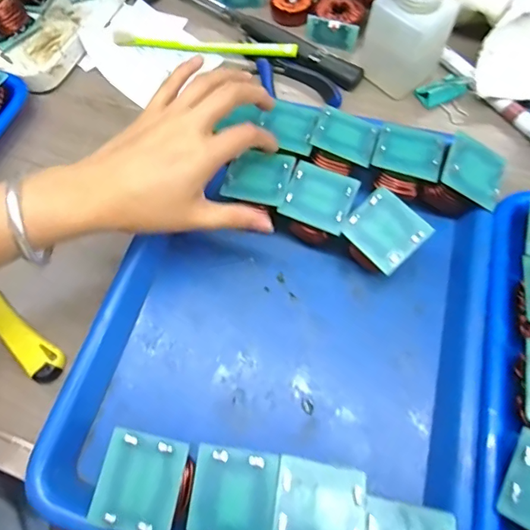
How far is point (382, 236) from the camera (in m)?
0.310
